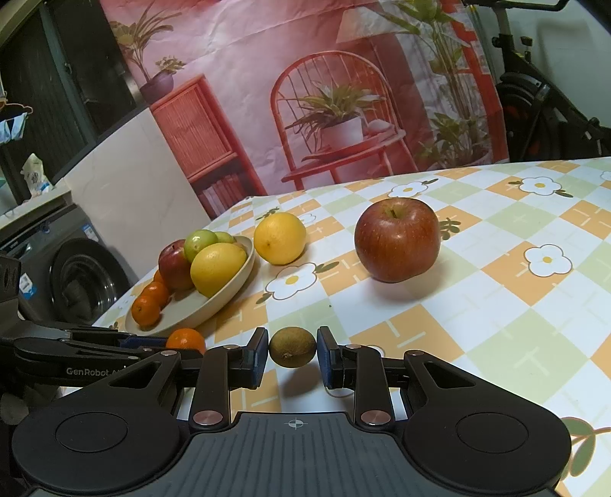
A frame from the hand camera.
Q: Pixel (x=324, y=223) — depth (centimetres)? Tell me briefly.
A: Estimated at 37.1 cm.
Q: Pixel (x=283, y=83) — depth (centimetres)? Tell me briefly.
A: Estimated at 75.5 cm.
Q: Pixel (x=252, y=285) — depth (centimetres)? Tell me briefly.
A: Estimated at 31.2 cm.
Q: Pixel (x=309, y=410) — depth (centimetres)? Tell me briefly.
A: Estimated at 15.2 cm.
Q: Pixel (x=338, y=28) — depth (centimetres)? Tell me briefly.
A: Estimated at 67.0 cm.
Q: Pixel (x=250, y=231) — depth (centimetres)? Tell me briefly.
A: Estimated at 47.0 cm.
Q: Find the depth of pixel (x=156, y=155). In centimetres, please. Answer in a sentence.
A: It's 107.4 cm away.
